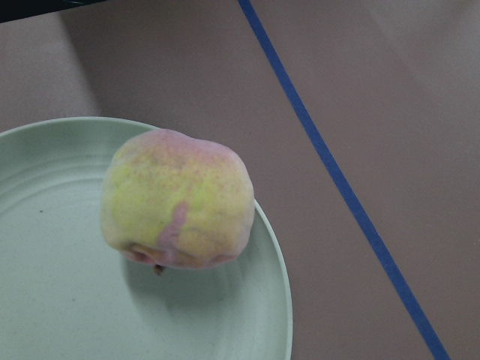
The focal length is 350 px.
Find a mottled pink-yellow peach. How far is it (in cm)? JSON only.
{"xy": [178, 202], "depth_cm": 15.5}
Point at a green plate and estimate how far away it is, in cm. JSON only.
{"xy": [77, 301], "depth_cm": 20.1}
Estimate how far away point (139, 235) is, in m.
0.16
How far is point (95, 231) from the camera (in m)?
0.22
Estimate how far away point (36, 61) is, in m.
0.26
